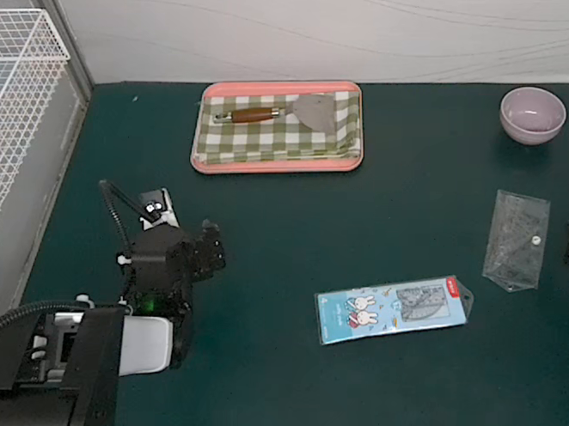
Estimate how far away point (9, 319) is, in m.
0.473
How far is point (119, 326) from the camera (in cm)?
51.5
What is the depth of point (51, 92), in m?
0.779
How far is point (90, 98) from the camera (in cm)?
122.7
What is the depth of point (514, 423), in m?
0.838
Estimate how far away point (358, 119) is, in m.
1.167
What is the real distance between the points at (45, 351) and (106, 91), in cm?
78.4
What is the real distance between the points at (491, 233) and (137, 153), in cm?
63.4
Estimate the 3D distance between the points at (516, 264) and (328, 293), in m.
0.300
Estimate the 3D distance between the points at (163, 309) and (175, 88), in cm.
59.0
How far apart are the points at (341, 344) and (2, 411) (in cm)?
51.1
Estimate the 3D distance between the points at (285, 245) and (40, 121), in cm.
45.8
